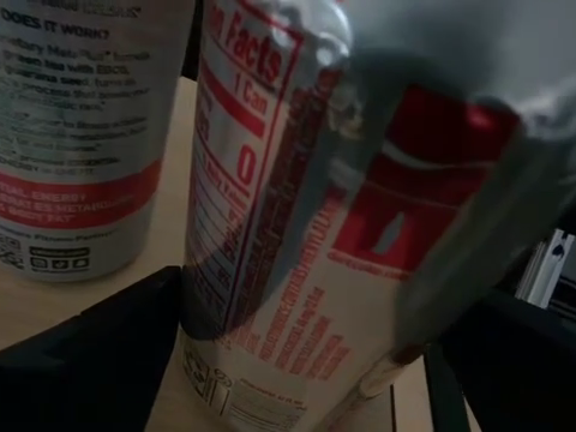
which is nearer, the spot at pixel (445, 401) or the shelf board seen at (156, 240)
the spot at pixel (445, 401)
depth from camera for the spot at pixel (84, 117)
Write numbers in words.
eight centimetres
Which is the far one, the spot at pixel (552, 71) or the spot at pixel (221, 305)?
the spot at pixel (221, 305)
